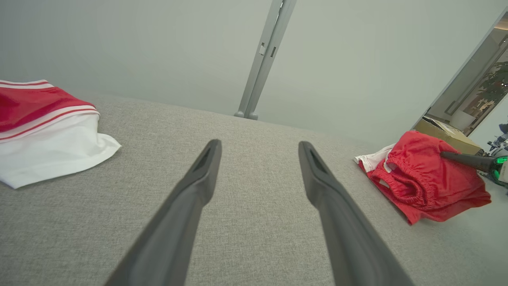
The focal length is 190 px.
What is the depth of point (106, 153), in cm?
20.0
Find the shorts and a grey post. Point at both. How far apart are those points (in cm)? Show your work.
Shorts: at (420, 182), depth: about 29.9 cm
Grey post: at (257, 60), depth: about 61.0 cm
Difference in the image plane: about 40.7 cm
Depth difference = 61.0 - 29.9 = 31.1 cm
Total distance = sqrt(difference in the image plane^2 + depth difference^2) = sqrt(40.7^2 + 31.1^2) = 51.2 cm
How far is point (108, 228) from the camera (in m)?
0.153
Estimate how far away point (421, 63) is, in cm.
72.0
